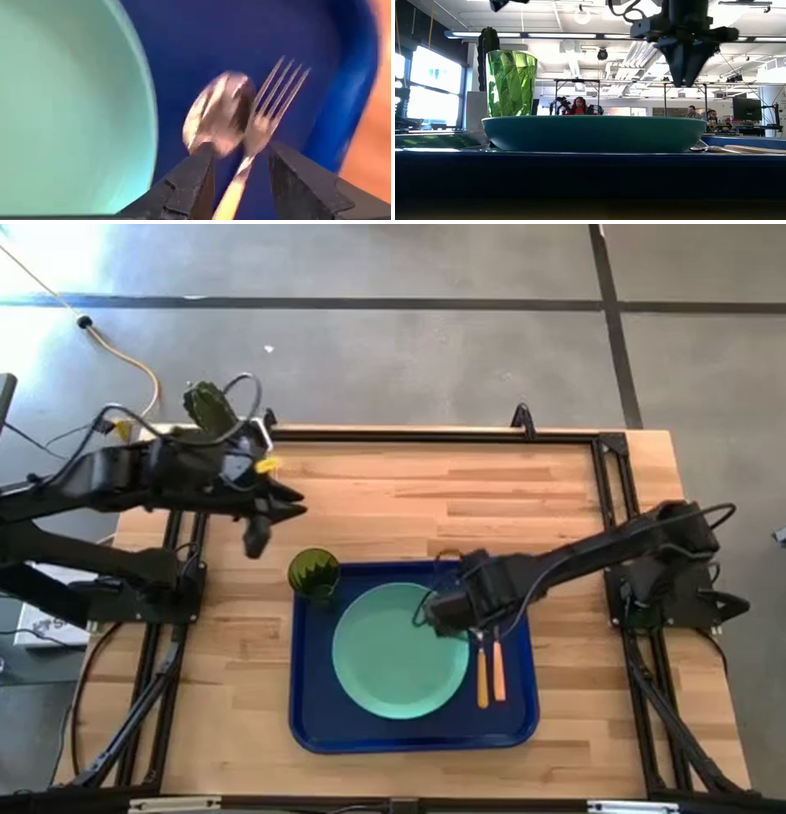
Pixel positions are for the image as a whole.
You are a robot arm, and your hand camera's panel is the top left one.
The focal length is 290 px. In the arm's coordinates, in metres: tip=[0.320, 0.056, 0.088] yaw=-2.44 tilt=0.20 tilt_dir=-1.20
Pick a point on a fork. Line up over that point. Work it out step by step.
Fork: at (270, 102)
Spot straight below the gripper: (222, 106)
Error right in the image ~ 0.035 m
Error up in the image ~ 0.002 m
Image right, in the arm's axes = (cos(yaw), sin(yaw)) = (cos(-2.44), sin(-2.44)) = (-0.764, -0.645)
Image up, in the arm's axes = (-sin(yaw), cos(yaw)) = (0.645, -0.764)
Move = error right * image right + error up * image up = 0.035 * (-0.764, -0.645) + 0.002 * (0.645, -0.764) = (-0.025, -0.024) m
Goal = tip + move = (0.320, 0.056) + (-0.025, -0.024) = (0.295, 0.032) m
Distance to move = sqrt((-0.025)**2 + (-0.024)**2) = 0.035 m
Already lined up (within 0.02 m)? 0.035 >= 0.02, so no
